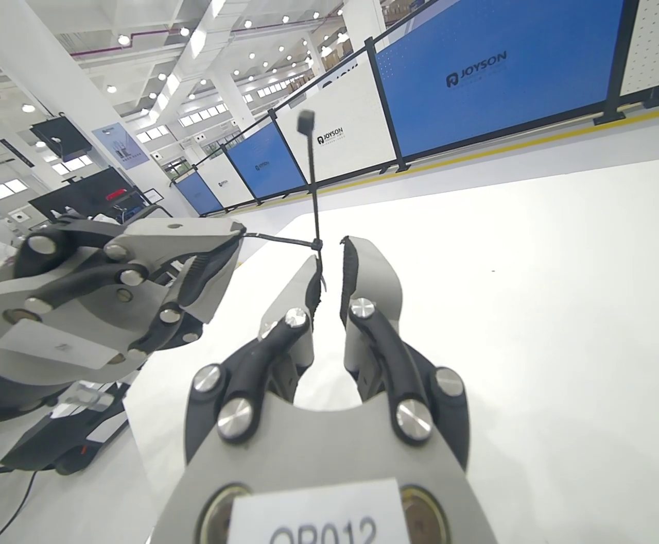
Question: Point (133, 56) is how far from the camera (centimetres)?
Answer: I'd say 463.3 centimetres.

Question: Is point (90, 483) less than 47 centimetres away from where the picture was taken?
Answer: no

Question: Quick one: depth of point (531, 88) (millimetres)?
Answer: It's 1525 millimetres away.

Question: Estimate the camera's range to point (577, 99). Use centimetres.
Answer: I'd estimate 145.2 centimetres.

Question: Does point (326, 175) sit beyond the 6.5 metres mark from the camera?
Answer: no

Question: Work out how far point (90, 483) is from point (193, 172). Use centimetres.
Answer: Looks like 383.2 centimetres.

